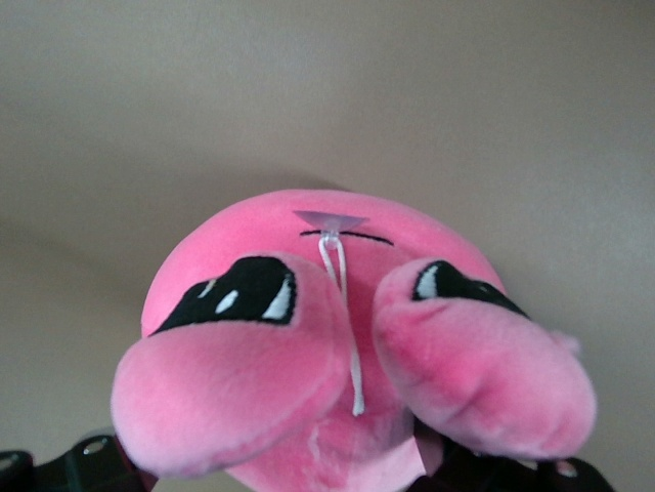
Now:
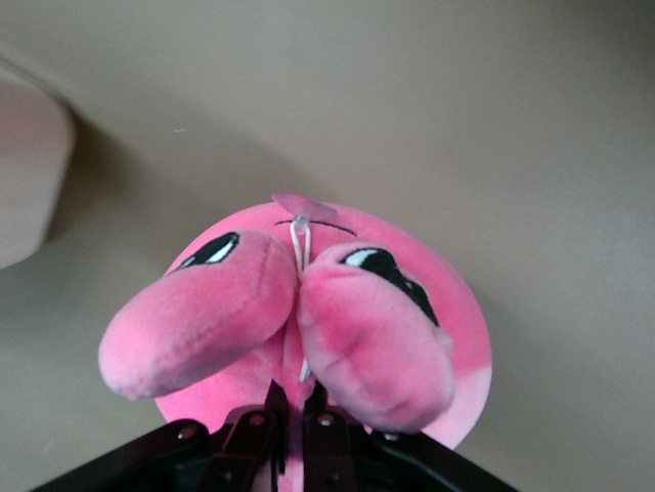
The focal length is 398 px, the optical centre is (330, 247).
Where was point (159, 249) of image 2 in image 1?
out of view
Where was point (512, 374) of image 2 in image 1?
hidden
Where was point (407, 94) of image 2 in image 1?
[278, 29]
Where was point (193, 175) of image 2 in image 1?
[3, 196]
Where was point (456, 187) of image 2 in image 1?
[375, 153]
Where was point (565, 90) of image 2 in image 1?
out of view
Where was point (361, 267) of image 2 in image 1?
moved
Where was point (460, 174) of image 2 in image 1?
[375, 135]
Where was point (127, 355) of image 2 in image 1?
moved
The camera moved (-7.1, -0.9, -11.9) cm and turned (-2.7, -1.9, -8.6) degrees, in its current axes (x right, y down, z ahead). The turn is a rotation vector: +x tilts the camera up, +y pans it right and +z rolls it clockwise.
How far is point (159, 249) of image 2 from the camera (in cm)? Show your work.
Same point in image 1: out of view, so can't triangulate
Depth by eye: about 41.8 cm
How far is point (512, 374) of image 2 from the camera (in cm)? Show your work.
Same point in image 1: hidden, so can't triangulate
Depth by eye: about 40.2 cm
